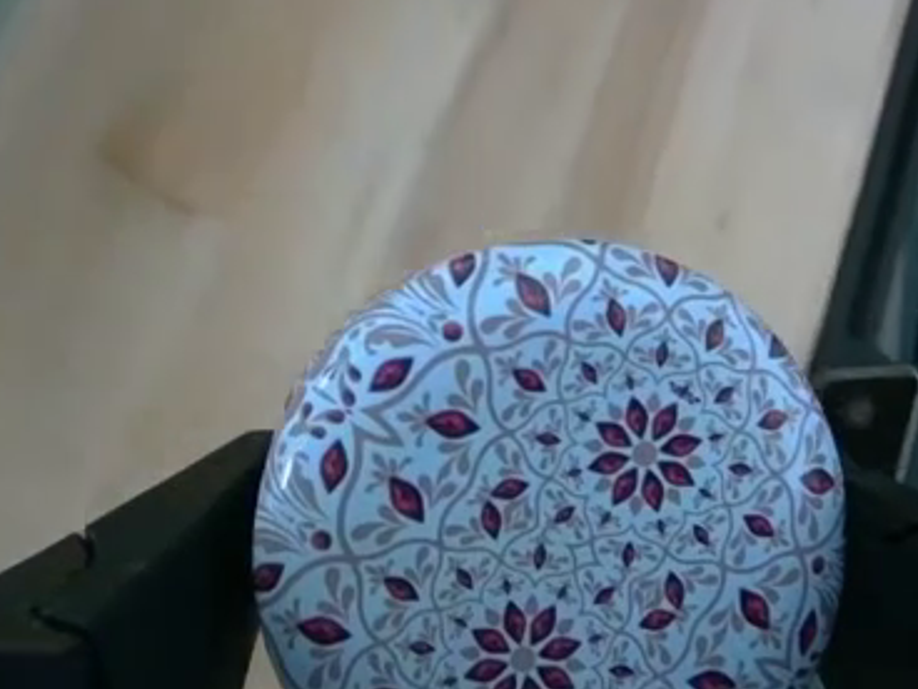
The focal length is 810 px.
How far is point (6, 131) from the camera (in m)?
0.229
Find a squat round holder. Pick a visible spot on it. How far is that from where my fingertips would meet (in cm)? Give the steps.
Where the fingertips would meet: pixel (526, 470), depth ≈ 11.0 cm
Squat round holder: pixel (550, 503), depth ≈ 8.1 cm
Forward = object depth - fingertip depth = 8.1 - 11.0 = -2.9 cm
Right of the fingertips ≈ 0.0 cm
Down from the fingertips ≈ -0.2 cm
Straight-line distance = √(forward² + right² + down²) = √((-2.9)² + 0.0² + (-0.2)²) = 2.9 cm
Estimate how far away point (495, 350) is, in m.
0.081
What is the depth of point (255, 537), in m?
0.080
